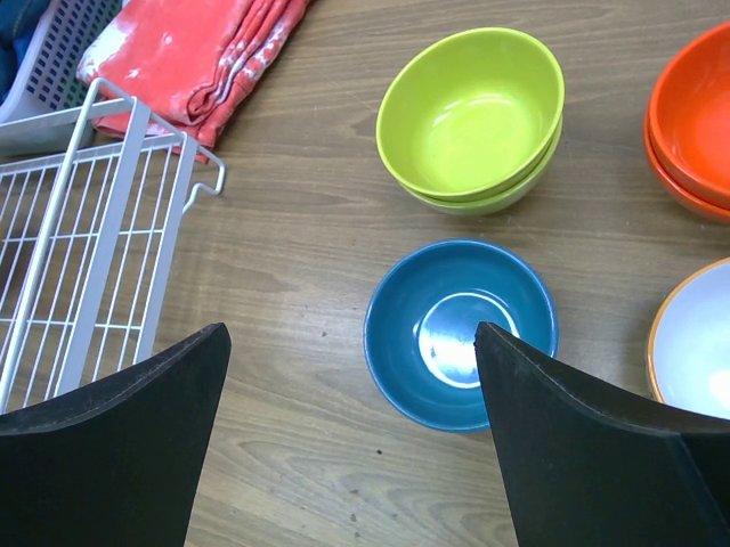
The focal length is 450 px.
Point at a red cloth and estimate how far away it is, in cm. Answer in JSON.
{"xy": [191, 57], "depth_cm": 45.1}
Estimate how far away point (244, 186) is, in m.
0.42
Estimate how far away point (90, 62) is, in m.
0.47
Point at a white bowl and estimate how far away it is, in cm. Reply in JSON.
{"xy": [688, 350], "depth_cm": 24.2}
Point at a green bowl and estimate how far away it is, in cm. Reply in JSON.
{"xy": [470, 113], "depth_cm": 30.8}
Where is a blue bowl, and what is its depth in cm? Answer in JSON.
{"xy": [452, 285], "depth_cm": 30.5}
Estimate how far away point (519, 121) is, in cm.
29.2
